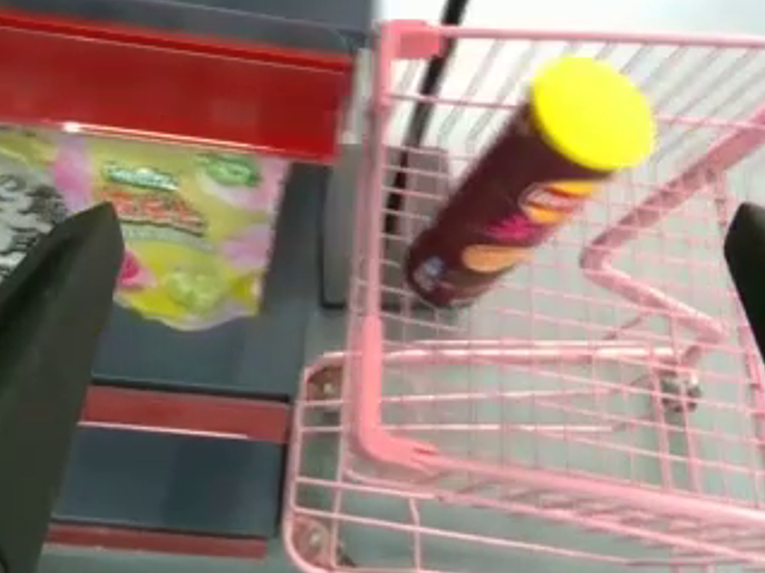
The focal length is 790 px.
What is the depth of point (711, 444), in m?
1.146
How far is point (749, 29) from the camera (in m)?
1.681
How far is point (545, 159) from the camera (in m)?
0.413
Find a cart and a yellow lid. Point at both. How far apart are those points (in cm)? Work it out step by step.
Cart: at (631, 509), depth ≈ 43.9 cm
Yellow lid: at (593, 123), depth ≈ 40.7 cm
Offset in the image plane ≈ 21.1 cm
Depth offset = 43.9 − 40.7 = 3.2 cm
Distance = √(offset in the image plane² + depth offset²) = √(21.1² + 3.2²) = 21.3 cm
